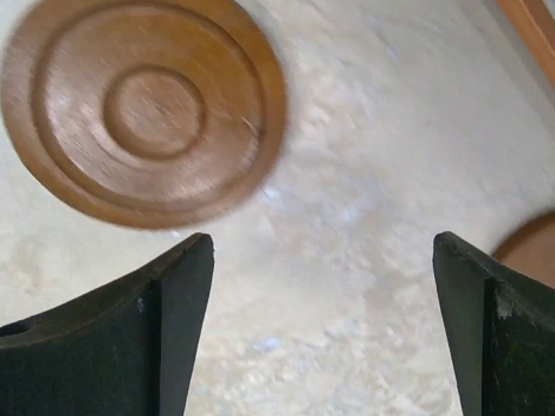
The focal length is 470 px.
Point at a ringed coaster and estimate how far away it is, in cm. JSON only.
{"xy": [143, 101], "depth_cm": 18.9}
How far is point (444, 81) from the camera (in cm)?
21.8
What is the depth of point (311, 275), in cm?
25.9
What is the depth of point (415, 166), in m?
0.238
